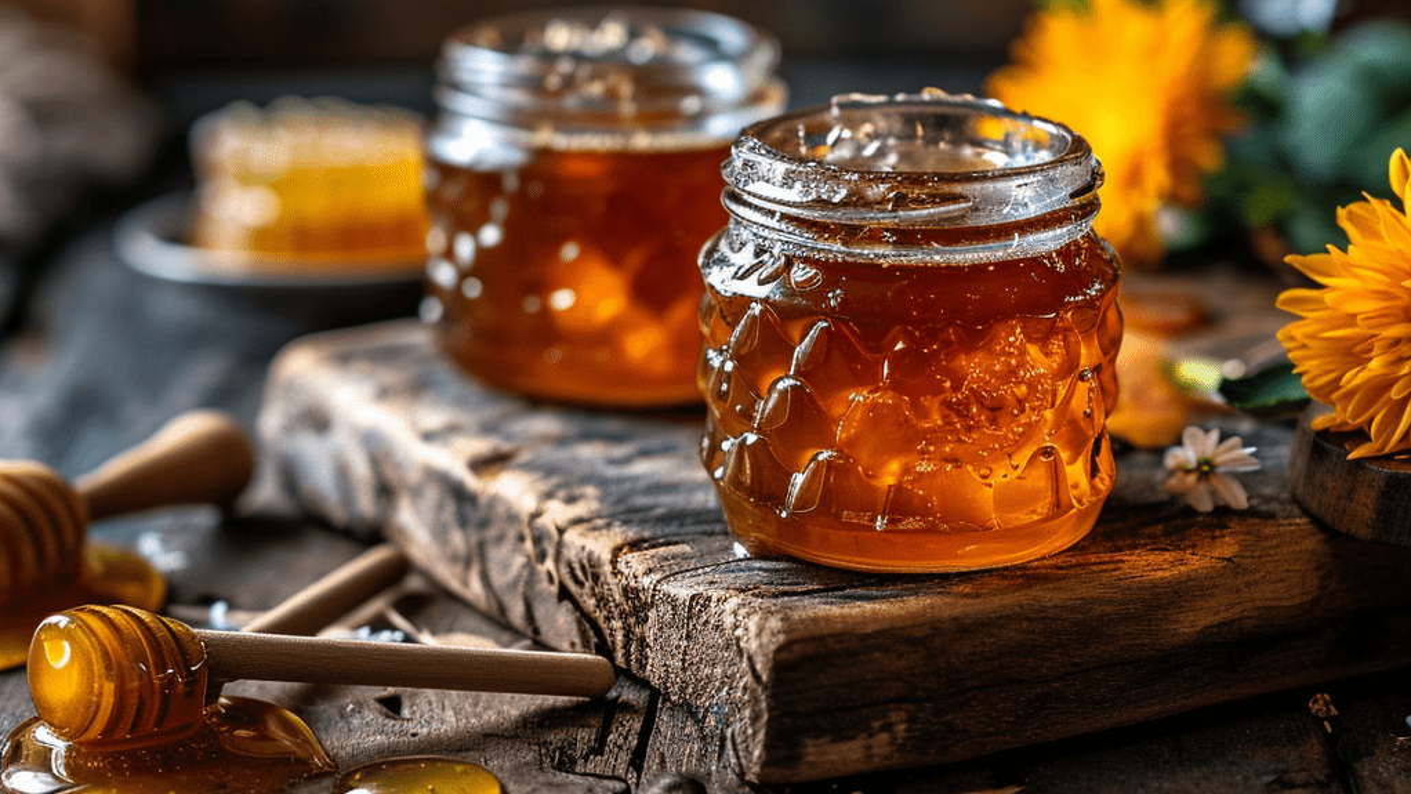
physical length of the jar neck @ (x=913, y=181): 74 mm
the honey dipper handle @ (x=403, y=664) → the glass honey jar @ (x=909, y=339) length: 120 mm
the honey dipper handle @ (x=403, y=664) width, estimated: 7 mm
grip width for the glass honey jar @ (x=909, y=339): 81 mm
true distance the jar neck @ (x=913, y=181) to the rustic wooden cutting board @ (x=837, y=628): 87 mm
